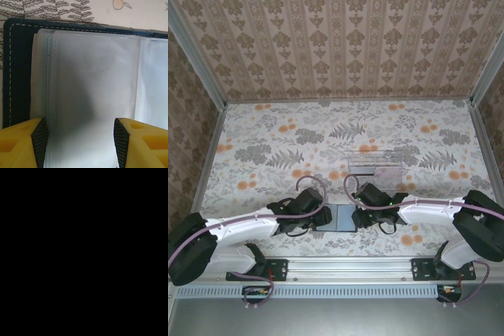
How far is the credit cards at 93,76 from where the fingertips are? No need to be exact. about 1 in
